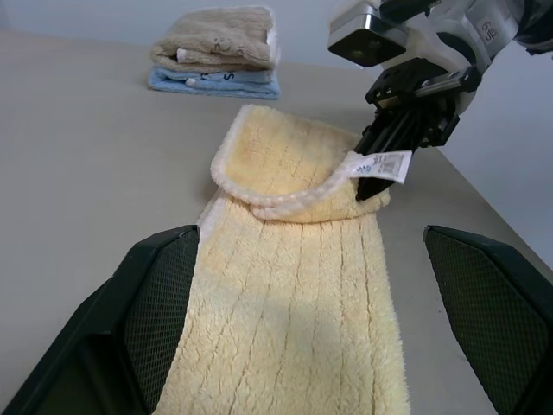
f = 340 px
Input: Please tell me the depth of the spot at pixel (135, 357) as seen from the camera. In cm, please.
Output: Around 6.2 cm.
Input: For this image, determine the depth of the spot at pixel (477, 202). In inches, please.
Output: Roughly 10.8 in from the viewpoint.
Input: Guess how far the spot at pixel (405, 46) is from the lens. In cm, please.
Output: 22.0 cm, roughly.
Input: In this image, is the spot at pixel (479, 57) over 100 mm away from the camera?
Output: yes
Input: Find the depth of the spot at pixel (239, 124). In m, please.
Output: Its depth is about 0.274 m.
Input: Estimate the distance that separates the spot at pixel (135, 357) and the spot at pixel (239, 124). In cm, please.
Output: I'd say 23.2 cm.
